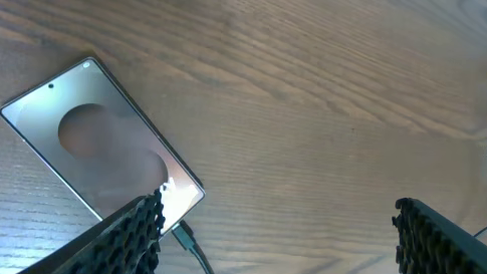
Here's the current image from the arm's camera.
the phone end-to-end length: 6 inches
